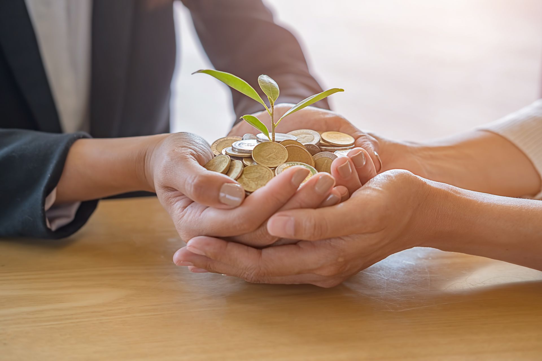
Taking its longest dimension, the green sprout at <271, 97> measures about 9.2 cm.
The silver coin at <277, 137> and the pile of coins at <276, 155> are 2.6 cm apart.
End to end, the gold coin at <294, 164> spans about 2.4 cm.
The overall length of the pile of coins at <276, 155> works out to 9.3 cm.
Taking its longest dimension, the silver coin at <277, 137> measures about 2.7 cm.
